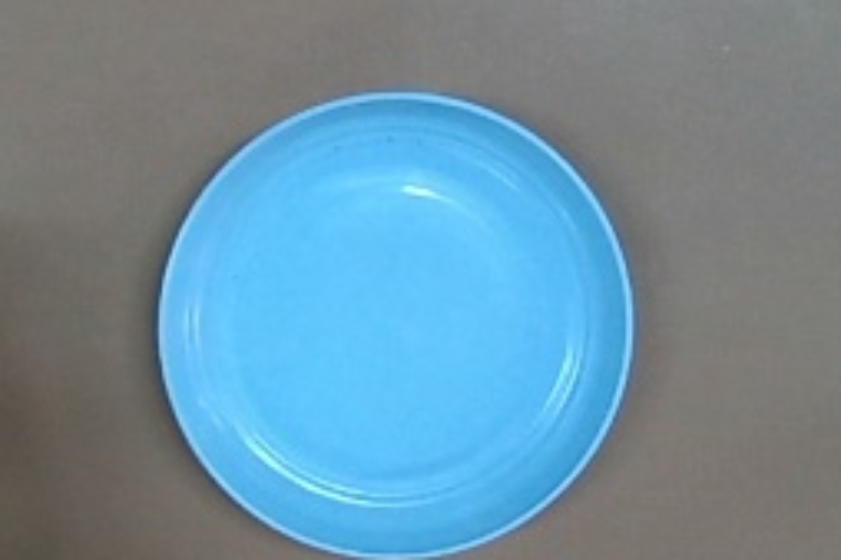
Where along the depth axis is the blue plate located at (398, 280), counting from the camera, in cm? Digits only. 55.2
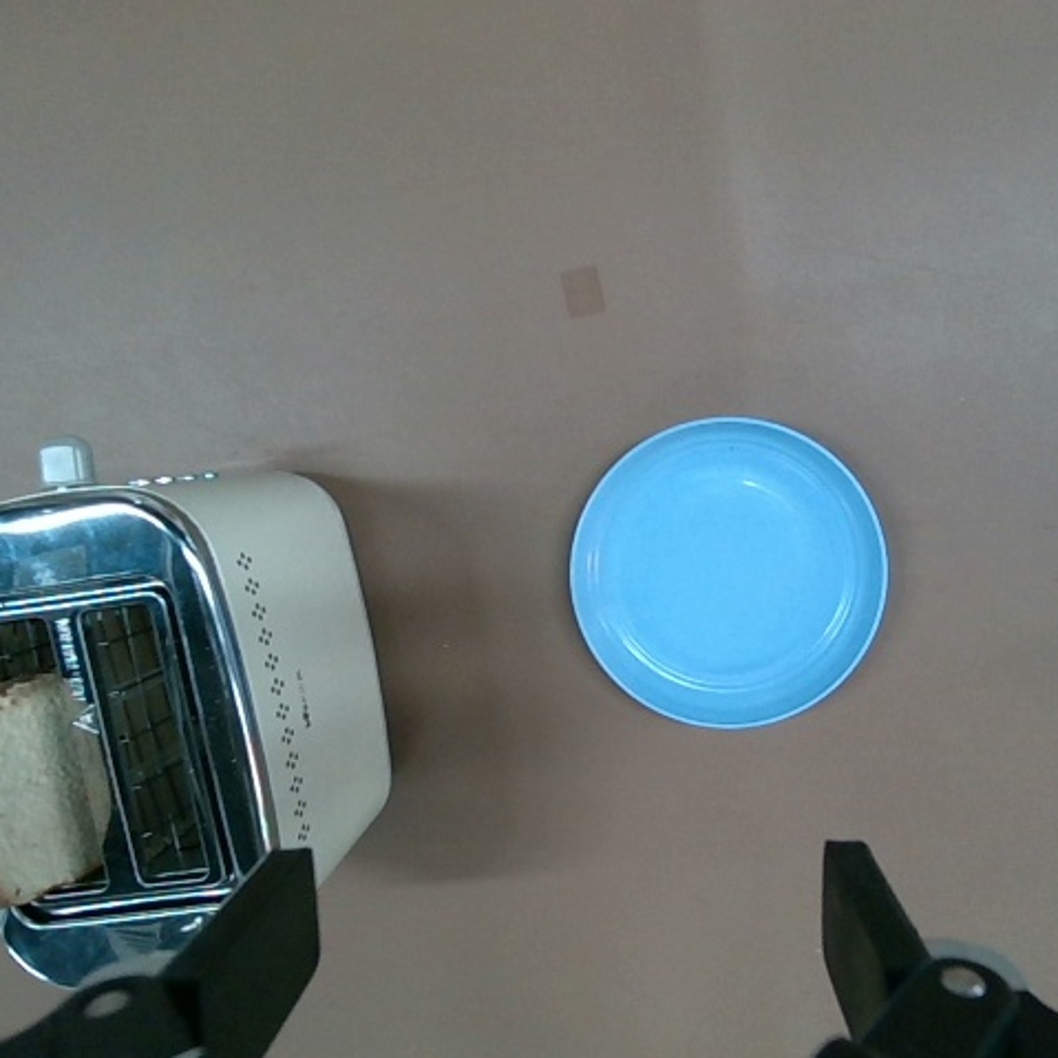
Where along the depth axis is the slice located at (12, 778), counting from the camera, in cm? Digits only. 39.2
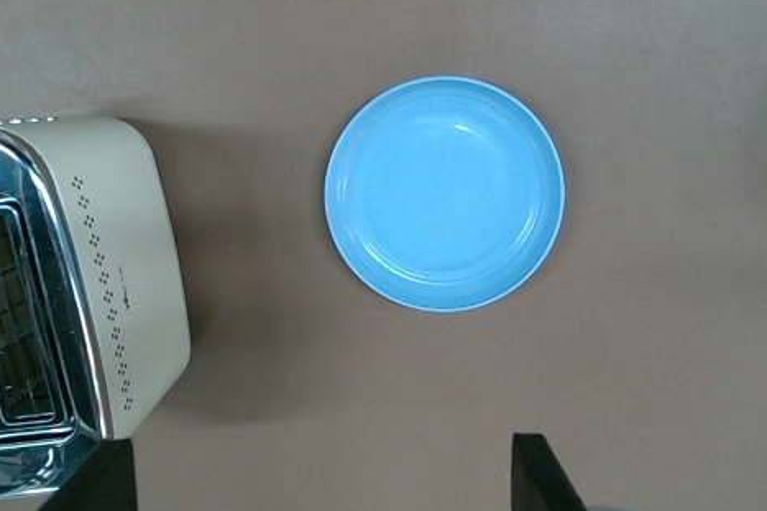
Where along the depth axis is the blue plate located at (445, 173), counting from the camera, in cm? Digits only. 54.3
